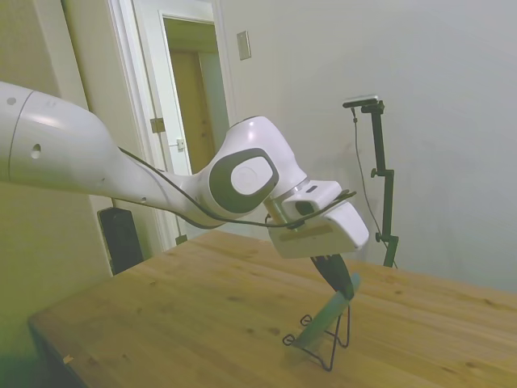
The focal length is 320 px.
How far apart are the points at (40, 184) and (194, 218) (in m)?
0.22
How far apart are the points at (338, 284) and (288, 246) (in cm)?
10.8
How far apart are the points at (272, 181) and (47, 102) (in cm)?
28.9
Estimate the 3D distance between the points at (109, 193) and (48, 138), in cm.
12.6
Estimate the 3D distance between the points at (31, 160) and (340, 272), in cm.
45.7
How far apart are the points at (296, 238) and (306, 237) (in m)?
0.03
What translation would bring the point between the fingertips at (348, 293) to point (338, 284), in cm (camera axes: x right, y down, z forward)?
-2.0, -1.9, -1.1
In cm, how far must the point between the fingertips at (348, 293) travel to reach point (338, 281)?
3.6
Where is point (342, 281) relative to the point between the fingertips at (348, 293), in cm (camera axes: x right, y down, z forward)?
-1.5, -2.7, -2.0
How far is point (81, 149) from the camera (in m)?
0.36
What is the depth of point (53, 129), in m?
0.34
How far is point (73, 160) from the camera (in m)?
0.35
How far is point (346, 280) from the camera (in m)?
0.54
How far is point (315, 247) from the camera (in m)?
0.53
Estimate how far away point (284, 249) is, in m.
0.60
